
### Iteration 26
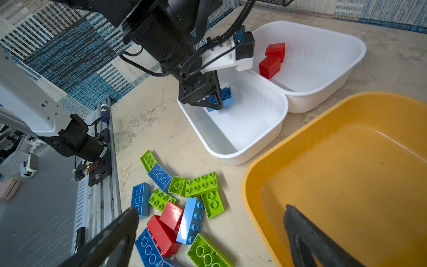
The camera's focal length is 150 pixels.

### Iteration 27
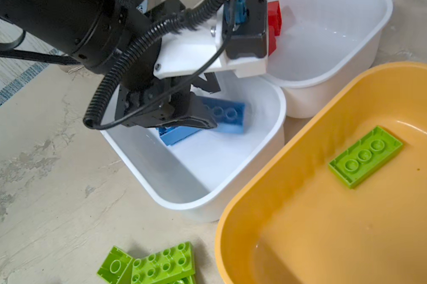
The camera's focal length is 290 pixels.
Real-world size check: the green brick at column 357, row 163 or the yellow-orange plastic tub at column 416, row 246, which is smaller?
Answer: green brick
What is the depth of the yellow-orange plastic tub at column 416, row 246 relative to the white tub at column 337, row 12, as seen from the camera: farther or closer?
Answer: closer
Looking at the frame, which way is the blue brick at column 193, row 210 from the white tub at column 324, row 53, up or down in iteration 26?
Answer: down
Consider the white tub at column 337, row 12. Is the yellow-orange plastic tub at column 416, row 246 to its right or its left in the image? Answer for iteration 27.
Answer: right
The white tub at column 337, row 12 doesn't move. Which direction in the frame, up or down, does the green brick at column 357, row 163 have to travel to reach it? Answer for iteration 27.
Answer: up
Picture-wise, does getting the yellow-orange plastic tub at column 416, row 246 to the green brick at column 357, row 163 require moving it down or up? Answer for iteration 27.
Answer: up
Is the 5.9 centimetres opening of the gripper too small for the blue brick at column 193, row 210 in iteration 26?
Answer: Nope.
